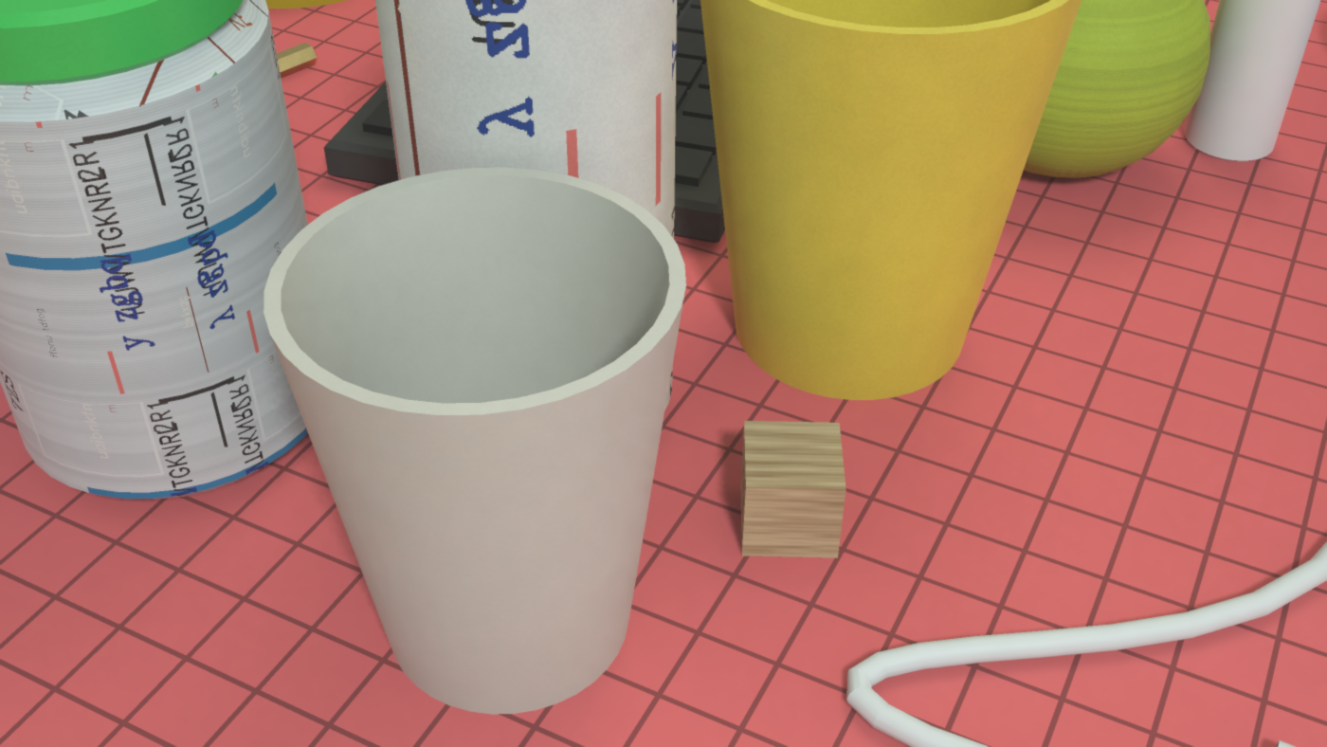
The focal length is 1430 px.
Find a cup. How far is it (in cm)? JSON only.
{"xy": [499, 487], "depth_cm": 24.6}
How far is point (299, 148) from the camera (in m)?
0.475
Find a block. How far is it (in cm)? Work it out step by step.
Position in the image: (791, 489)
Edges: (791, 555), (794, 422)
Apparent span = sqrt((794 - 791)^2 + (555 - 422)^2) = 133 px
Physical span ≈ 3.1 cm
Distance = focal length * physical span / apparent span = 1430 * 3.1 / 133 = 33.3 cm
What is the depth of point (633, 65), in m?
0.291
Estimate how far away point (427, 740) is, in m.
0.294
